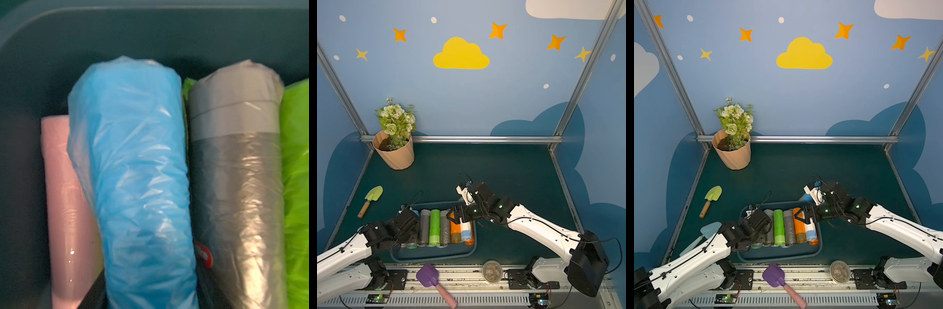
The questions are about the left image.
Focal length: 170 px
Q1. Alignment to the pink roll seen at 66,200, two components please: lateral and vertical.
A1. left by 2.2 inches, up by 0.7 inches

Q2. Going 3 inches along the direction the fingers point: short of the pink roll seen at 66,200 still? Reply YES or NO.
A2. NO

